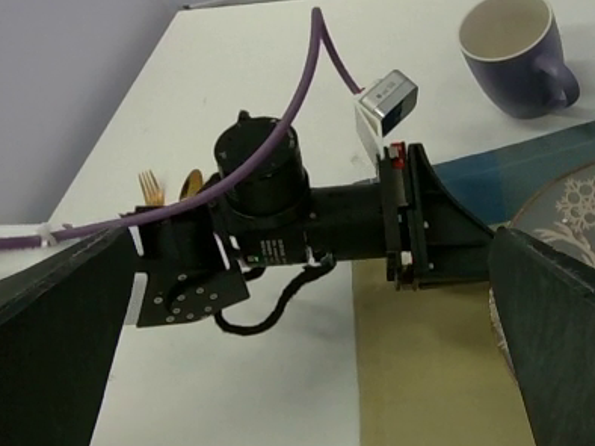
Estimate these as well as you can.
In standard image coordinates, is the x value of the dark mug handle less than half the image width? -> No.
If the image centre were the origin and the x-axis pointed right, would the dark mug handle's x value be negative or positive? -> Positive.
